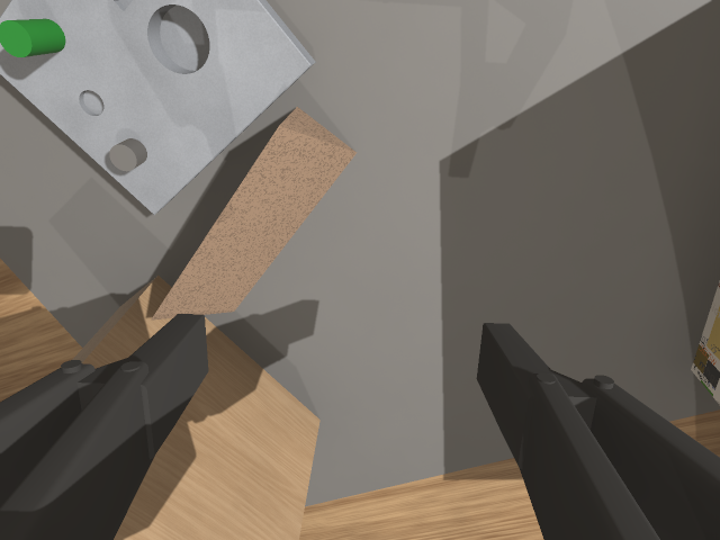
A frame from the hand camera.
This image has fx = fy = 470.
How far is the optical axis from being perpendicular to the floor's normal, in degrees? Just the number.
60
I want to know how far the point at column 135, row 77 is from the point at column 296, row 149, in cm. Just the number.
7.9
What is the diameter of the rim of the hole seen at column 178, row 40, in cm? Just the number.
2.7
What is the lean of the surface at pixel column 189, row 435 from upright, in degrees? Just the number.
0
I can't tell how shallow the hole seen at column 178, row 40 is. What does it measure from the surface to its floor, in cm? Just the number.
1.2
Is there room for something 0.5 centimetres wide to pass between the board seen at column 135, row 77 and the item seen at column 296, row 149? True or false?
true
